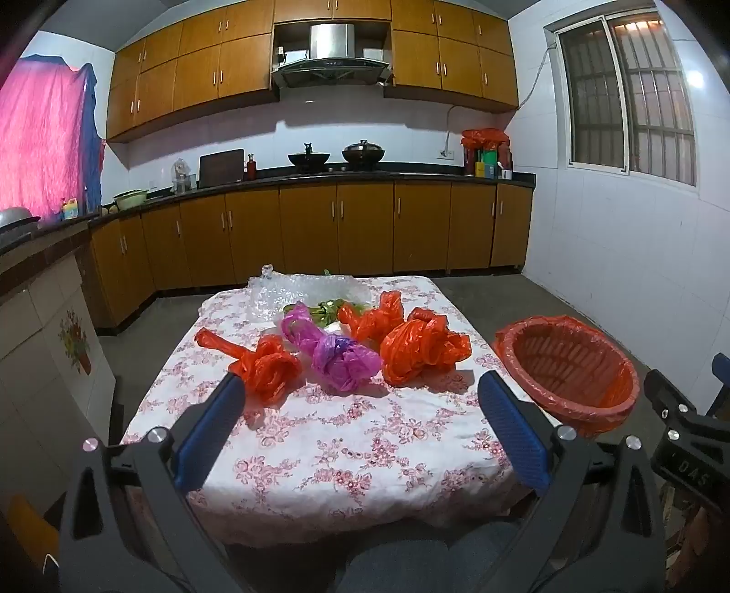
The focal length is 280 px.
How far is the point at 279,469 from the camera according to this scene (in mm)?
240

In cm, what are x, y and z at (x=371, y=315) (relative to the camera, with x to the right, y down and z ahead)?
(1.0, 2.5, 39.4)

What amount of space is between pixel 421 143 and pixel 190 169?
201.4 centimetres

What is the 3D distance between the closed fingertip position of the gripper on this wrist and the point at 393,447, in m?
0.19

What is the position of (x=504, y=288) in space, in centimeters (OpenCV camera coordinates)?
(105.4, -7.4, 191.5)

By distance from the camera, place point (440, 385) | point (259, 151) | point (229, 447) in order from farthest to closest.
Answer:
point (259, 151)
point (440, 385)
point (229, 447)

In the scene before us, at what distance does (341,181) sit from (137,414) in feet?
5.64

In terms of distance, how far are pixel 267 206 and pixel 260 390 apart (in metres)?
1.65

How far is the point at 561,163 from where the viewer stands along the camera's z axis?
1497 mm

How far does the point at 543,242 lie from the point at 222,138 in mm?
2794

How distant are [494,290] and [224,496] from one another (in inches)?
78.62

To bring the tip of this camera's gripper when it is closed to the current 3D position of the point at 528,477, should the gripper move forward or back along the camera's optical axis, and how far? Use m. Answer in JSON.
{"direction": "back", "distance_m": 0.065}

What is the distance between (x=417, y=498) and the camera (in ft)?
0.71

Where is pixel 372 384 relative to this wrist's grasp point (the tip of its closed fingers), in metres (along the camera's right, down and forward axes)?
(0.013, 0.083, 0.238)

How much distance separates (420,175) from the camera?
1.76m

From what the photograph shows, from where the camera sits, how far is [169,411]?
0.960 feet

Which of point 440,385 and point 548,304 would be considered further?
point 548,304

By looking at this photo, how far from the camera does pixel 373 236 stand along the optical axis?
189.4 cm

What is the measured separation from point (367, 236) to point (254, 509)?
5.919ft

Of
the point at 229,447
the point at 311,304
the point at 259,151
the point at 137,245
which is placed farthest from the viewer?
the point at 259,151

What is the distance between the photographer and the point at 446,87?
1.64 metres

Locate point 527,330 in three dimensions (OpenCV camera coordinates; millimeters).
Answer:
(321, 63, 481)

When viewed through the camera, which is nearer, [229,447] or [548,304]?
[229,447]

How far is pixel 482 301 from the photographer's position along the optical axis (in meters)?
1.71

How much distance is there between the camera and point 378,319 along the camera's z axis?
411mm

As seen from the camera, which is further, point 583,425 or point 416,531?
point 583,425

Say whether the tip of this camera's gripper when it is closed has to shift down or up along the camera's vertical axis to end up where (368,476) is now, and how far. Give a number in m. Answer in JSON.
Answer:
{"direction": "down", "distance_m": 0.141}
